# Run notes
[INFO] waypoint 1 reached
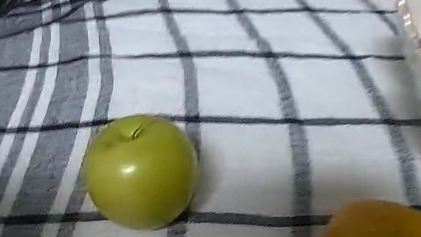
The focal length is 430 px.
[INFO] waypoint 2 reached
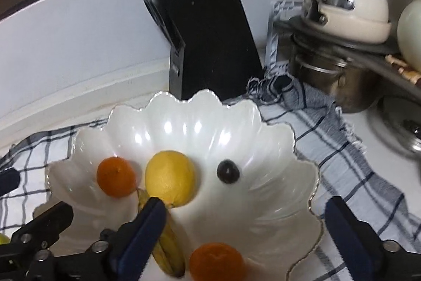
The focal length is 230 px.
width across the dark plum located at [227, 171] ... 1.2 inches
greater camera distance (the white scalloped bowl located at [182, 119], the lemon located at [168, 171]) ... the white scalloped bowl
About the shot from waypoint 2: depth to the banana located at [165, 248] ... 6.9 inches
